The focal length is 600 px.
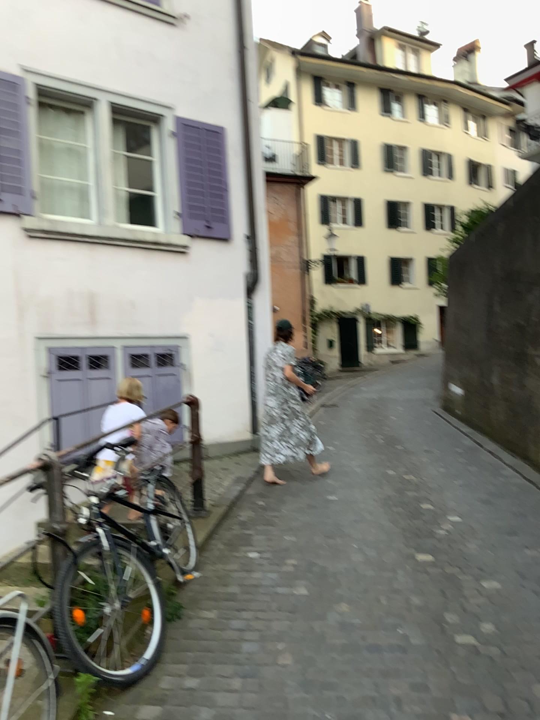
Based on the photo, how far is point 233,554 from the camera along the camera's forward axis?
13.1 ft

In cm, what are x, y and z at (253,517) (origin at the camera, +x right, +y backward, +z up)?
(-14, -472, -126)

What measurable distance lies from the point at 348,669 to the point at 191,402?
259 centimetres

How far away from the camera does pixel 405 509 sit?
15.7 ft

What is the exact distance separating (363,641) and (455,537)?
157 cm

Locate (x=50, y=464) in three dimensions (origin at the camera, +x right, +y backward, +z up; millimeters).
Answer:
(-1020, -2762, -491)

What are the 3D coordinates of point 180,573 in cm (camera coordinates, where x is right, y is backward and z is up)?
(-55, -362, -131)

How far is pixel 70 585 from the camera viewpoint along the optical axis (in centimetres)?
286

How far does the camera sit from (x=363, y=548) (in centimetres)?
403

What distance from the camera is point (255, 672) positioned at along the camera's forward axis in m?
2.64

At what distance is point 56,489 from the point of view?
8.95 feet

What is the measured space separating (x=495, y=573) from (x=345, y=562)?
895mm

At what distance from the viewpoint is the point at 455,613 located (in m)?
3.12

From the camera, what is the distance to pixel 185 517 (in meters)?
3.94

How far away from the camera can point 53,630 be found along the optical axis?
2.38m
